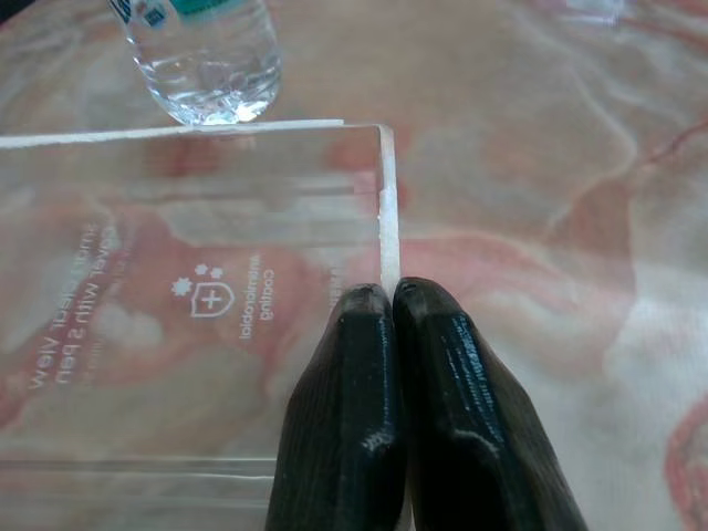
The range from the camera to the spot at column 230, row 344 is 12 cm.
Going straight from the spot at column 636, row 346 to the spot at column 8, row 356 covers 17 cm.
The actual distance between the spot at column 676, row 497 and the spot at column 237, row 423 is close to 10 cm.
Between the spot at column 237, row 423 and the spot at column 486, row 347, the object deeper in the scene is the spot at column 237, row 423.
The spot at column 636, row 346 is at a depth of 12 cm.
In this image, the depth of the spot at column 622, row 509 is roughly 9 cm.
